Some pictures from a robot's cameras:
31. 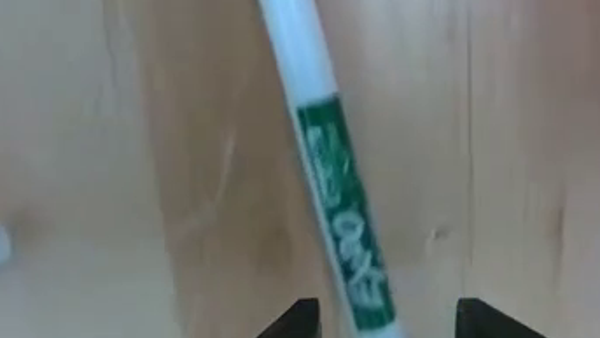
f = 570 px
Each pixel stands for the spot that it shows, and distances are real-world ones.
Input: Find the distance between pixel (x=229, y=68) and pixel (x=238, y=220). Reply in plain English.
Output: Approximately 3.1 centimeters.
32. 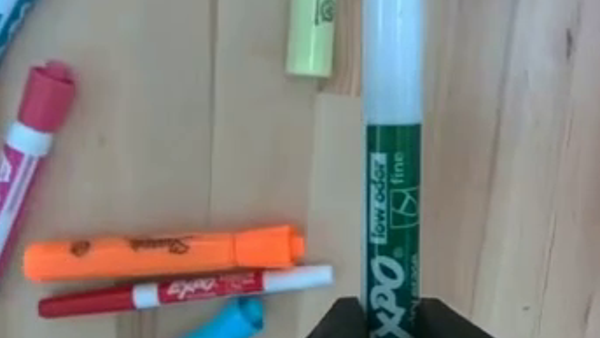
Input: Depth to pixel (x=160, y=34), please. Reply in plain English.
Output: Roughly 24.9 centimeters from the viewpoint.
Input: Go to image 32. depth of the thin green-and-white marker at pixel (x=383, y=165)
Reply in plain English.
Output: The thin green-and-white marker at pixel (x=383, y=165) sits about 9.4 centimeters away.
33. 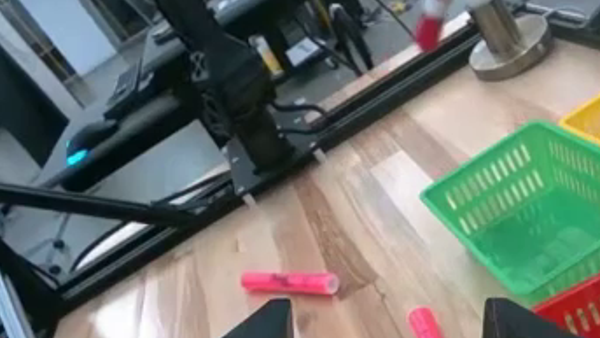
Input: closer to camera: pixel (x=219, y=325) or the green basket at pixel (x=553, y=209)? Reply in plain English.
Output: The green basket at pixel (x=553, y=209), it seems.
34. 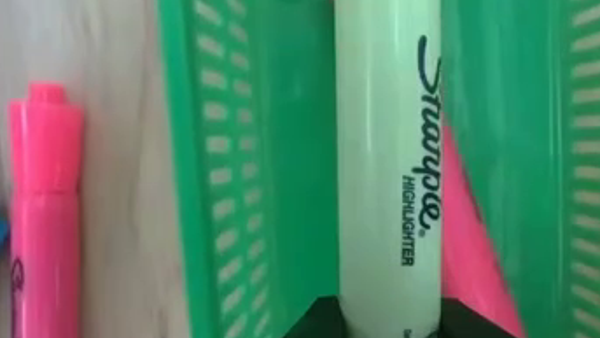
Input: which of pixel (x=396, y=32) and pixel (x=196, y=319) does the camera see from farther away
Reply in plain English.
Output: Pixel (x=196, y=319), by depth.
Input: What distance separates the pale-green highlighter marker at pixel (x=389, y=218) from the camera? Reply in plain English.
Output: Roughly 8.8 centimeters from the viewpoint.
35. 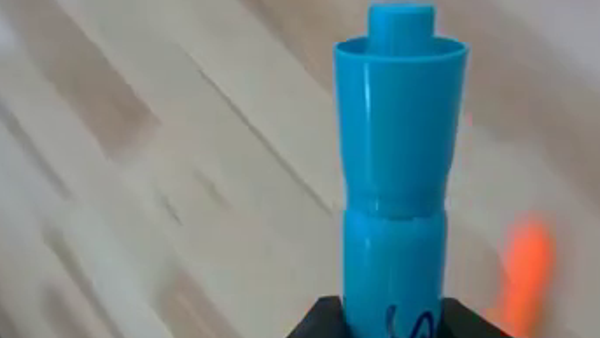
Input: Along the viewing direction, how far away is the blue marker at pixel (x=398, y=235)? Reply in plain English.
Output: The blue marker at pixel (x=398, y=235) sits about 8.1 centimeters away.
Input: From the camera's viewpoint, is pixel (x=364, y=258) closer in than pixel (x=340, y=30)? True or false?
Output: True
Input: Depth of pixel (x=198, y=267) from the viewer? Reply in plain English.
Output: That's 33.9 centimeters.
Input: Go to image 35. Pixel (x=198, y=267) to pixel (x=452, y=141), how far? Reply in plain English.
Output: It's about 27.9 centimeters.
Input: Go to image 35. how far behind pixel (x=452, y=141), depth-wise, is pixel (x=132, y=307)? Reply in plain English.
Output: My estimate is 28.8 centimeters.
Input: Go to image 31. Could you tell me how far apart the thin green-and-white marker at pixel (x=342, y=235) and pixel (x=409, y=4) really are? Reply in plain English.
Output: I get 4.7 centimeters.
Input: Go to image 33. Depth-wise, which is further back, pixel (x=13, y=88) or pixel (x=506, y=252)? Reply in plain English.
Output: Pixel (x=13, y=88) is deeper.
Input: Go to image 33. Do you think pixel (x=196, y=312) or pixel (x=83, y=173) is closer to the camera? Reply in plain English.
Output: Pixel (x=196, y=312), it seems.
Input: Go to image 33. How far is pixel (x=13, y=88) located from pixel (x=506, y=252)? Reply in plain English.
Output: It comes to 403.3 centimeters.
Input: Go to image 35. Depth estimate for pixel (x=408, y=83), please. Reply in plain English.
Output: Approximately 7.3 centimeters.
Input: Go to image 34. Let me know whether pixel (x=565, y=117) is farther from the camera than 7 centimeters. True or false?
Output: True
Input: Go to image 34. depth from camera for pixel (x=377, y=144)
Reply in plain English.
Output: Estimated at 8.8 centimeters.
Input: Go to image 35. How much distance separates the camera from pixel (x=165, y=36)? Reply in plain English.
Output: I'd estimate 35.7 centimeters.
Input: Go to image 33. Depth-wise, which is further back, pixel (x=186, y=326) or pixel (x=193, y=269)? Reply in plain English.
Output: It's pixel (x=193, y=269).
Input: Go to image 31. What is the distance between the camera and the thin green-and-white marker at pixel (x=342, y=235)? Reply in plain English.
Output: It's about 11.3 centimeters away.
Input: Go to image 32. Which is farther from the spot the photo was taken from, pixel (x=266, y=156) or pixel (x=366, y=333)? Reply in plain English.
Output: Pixel (x=266, y=156) is farther.
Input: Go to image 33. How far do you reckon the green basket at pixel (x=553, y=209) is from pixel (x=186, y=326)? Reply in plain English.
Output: Looks like 37.4 centimeters.
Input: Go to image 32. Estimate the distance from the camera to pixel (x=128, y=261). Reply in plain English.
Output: I'd estimate 24.6 centimeters.
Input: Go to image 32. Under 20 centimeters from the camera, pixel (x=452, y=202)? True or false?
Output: False
